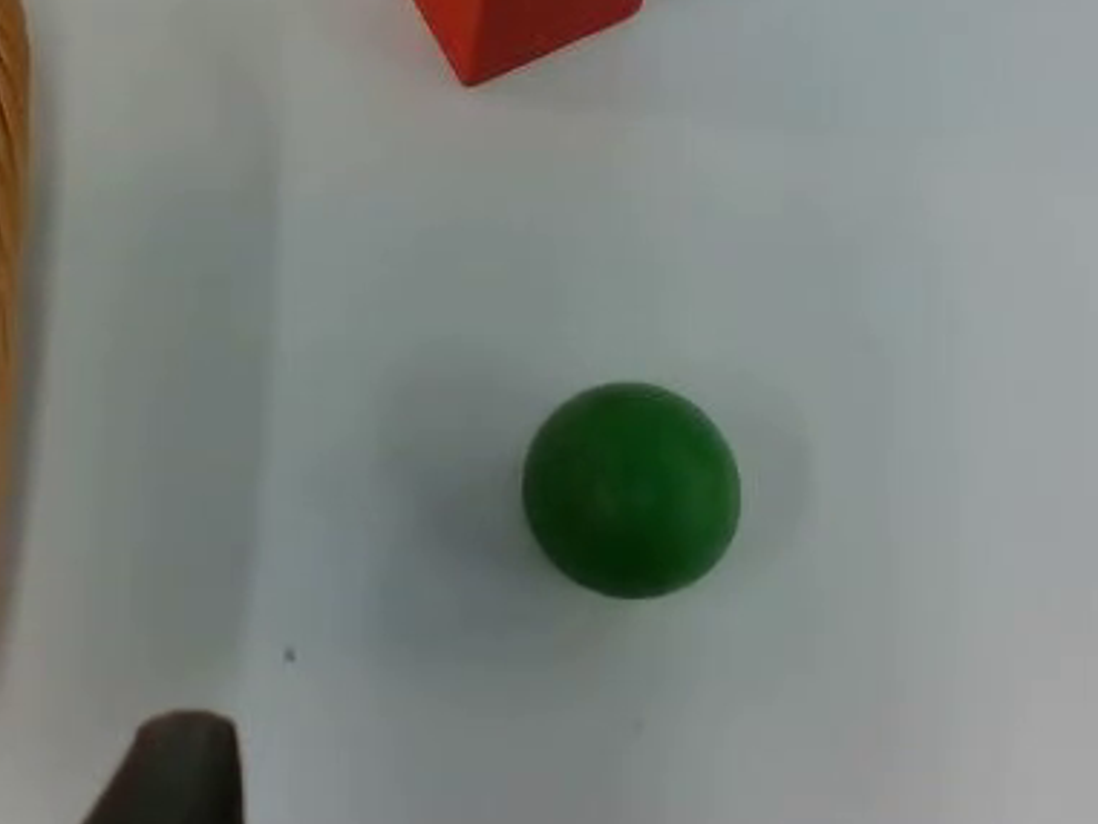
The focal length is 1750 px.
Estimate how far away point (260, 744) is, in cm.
36.3
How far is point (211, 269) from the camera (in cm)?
39.9
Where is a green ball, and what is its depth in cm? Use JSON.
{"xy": [632, 476], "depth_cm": 34.3}
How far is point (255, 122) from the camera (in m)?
0.412
